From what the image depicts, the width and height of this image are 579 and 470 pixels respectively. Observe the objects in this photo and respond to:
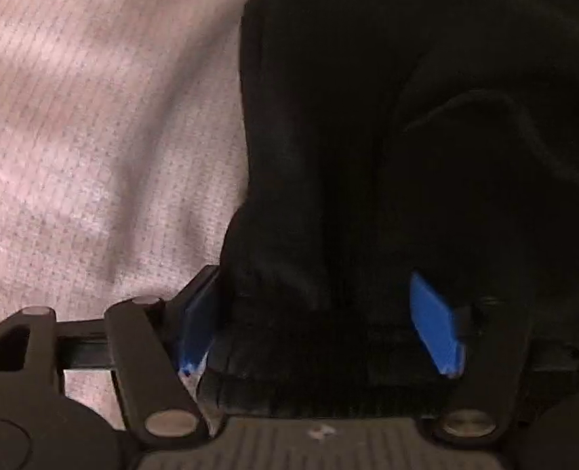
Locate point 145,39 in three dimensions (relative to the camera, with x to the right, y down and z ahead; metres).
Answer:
(-0.046, -0.059, 0.145)

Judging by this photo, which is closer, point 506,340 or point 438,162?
point 506,340

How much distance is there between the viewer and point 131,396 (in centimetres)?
7.2

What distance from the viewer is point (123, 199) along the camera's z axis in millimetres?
141

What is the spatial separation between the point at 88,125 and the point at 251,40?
0.195 feet

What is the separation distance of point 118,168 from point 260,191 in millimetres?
42

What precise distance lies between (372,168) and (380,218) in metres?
0.016

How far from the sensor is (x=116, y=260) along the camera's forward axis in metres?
0.140

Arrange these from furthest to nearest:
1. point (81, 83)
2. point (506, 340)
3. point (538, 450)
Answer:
point (81, 83), point (506, 340), point (538, 450)

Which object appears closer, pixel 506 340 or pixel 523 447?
pixel 523 447

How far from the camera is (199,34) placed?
6.11 inches

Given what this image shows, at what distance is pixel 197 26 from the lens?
15.5 cm

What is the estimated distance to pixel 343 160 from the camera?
0.499 ft

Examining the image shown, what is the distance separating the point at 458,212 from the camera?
0.158 meters

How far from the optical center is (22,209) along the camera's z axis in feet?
0.415

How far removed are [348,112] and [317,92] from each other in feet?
0.038

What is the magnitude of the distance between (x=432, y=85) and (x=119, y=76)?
0.104 metres

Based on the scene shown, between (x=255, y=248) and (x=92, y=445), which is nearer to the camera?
(x=92, y=445)

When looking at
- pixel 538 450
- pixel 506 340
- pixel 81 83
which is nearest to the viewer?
pixel 538 450

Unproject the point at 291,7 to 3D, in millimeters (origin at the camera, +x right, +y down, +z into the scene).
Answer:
(0, -74, 152)

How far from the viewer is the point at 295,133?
14.9 centimetres

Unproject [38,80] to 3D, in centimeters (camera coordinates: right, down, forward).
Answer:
(-7.4, -4.2, 12.9)

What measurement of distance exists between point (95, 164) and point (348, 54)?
0.086 m
